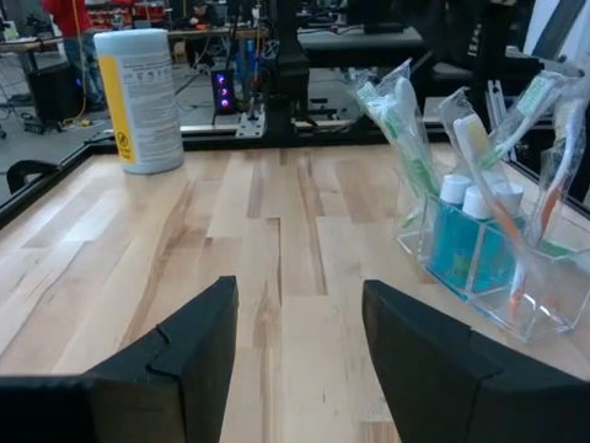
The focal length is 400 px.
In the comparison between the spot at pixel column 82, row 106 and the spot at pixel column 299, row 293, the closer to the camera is the spot at pixel column 299, row 293.
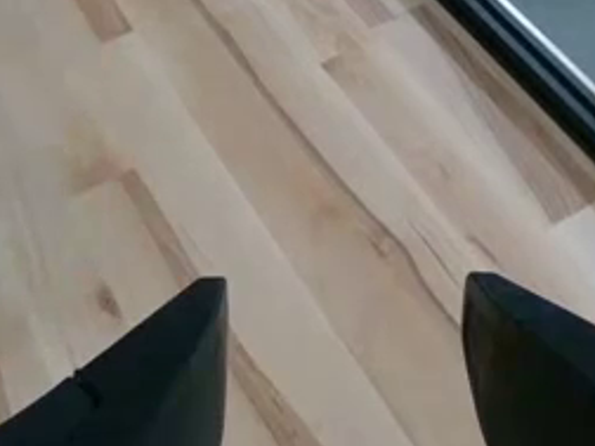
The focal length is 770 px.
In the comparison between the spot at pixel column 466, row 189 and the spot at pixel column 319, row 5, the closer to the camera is the spot at pixel column 466, row 189.
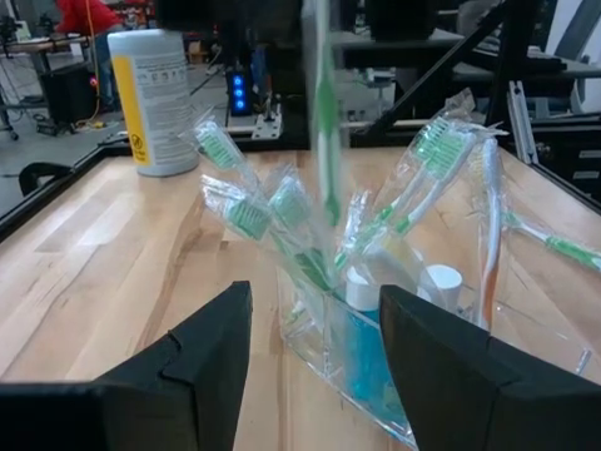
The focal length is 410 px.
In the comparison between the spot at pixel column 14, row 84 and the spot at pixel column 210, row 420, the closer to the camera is the spot at pixel column 210, row 420.
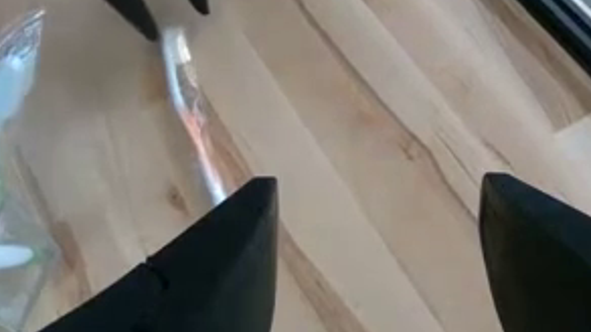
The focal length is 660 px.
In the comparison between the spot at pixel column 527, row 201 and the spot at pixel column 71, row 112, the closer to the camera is the spot at pixel column 527, row 201.
